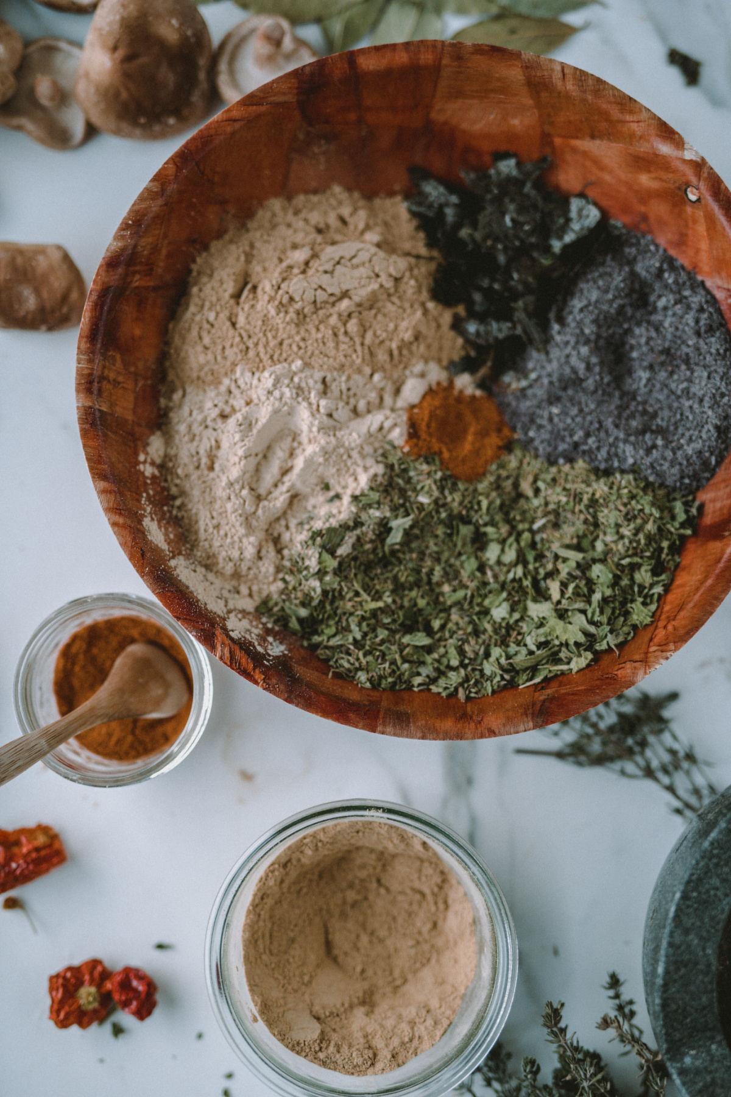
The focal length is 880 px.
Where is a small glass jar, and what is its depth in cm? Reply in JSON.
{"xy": [46, 707], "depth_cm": 32.4}
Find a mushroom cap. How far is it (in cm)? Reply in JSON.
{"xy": [257, 55], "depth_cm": 31.3}
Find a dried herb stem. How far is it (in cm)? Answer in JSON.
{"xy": [636, 747], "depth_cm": 32.5}
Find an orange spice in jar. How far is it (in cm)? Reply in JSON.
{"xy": [94, 670], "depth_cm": 32.7}
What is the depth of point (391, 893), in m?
0.31
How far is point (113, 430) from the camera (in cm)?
28.9
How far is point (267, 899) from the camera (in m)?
0.30
